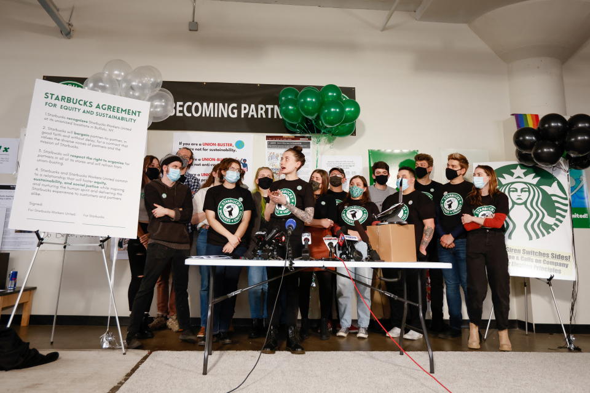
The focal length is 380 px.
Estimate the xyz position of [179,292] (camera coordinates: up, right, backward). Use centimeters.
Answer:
(-74, -89, -290)

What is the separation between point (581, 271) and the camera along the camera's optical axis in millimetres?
3900

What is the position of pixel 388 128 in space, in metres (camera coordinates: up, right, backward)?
(0.80, 1.09, -4.44)

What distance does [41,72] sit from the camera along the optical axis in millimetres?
4195

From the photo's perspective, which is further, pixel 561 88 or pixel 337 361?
pixel 561 88

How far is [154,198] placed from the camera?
9.55ft

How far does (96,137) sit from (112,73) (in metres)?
0.88

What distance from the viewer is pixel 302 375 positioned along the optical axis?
2193 mm

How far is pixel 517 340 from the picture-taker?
11.3ft

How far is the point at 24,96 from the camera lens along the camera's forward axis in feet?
13.5

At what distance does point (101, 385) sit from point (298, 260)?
126cm

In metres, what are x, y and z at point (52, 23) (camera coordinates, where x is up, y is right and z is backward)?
(1.98, -2.78, -4.33)

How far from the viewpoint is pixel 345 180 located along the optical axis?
411 centimetres

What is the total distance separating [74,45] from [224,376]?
4.06m

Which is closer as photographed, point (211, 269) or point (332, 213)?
point (211, 269)

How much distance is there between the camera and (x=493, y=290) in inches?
121

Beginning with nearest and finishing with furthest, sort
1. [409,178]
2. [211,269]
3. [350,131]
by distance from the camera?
[211,269], [409,178], [350,131]

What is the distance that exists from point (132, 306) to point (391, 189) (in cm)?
270

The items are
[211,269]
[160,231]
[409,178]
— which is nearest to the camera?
[211,269]

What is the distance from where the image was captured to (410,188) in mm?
3428

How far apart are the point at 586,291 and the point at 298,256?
10.4ft

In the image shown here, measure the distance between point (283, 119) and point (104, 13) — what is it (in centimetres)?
242

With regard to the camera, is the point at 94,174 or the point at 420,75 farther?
the point at 420,75
